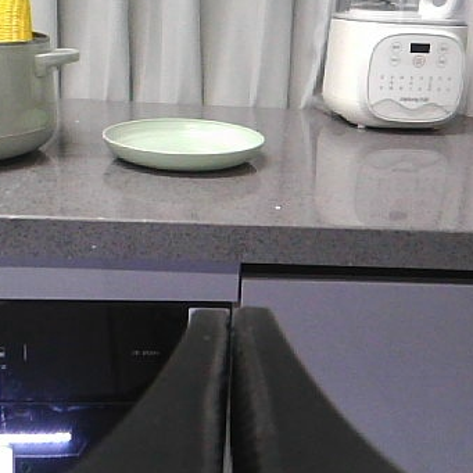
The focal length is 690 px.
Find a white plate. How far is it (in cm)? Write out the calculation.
Pixel: (158, 133)
Endpoints: (107, 144), (262, 144)
Size in pixels = 262 - 107 = 155 px
Real size ≈ 18.8 cm
Distance from the camera = focal length × real size / size in pixels = 690 × 18.8 / 155 = 83.7 cm
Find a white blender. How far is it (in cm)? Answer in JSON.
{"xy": [396, 43], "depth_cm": 101.9}
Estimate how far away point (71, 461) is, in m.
0.70
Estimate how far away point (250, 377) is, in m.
0.10
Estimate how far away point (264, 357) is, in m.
0.10
